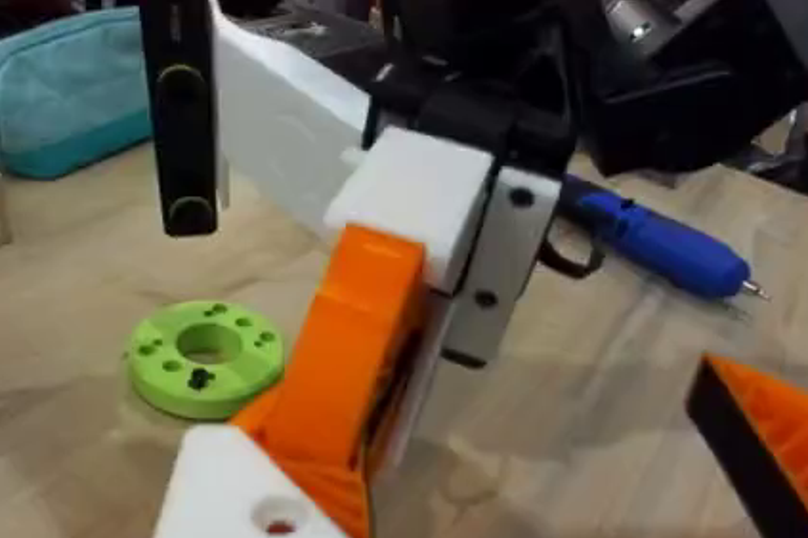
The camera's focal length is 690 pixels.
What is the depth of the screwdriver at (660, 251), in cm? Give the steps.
Physical span ~ 4.5 cm
Opposite edges: (651, 272), (674, 222)
Span in the image = sqrt((674 - 651)**2 + (272 - 222)**2) = 55 px
Depth = focal length * physical span / span in the image = 690 * 4.5 / 55 = 56.5 cm
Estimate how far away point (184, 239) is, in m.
0.520
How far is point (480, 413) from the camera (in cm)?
42.7
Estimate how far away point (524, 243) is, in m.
0.208
